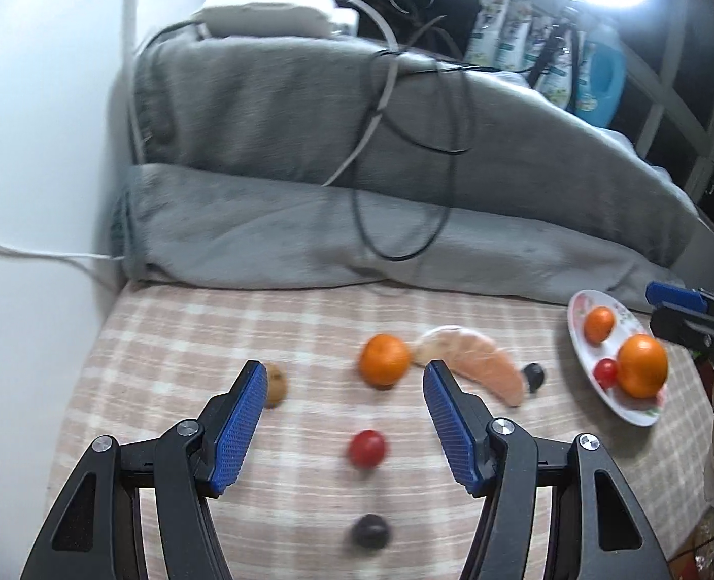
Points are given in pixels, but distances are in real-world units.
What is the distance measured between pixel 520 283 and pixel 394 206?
6.29 inches

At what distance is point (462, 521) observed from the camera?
157mm

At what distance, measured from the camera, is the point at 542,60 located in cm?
29.5

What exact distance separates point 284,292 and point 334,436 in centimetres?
13.3

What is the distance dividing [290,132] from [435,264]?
0.17 meters

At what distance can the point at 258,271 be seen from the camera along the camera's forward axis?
0.844 ft

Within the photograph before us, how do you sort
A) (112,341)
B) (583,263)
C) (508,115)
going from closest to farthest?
1. (112,341)
2. (508,115)
3. (583,263)

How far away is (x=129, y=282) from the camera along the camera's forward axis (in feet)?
0.80

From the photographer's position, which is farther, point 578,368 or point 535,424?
point 578,368

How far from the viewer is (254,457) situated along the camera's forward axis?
0.556ft

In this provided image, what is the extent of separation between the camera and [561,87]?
19.17 inches

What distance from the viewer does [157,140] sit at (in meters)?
0.22

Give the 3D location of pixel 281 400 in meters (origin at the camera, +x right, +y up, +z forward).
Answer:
(-0.051, -0.076, 0.200)

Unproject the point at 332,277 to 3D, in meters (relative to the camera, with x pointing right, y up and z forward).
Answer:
(-0.022, 0.011, 0.275)

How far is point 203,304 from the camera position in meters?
0.24

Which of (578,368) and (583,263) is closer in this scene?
(578,368)

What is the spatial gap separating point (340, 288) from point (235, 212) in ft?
0.38

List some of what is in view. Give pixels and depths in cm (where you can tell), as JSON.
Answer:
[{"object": "flowered plate", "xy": [625, 405]}, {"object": "white wall", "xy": [22, 202]}, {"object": "brown kiwi", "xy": [276, 385], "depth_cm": 19.1}, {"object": "grey folded blanket", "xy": [403, 202], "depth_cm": 27.4}, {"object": "dark grape", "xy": [371, 532], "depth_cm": 13.5}, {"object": "mandarin", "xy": [599, 324], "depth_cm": 26.3}]
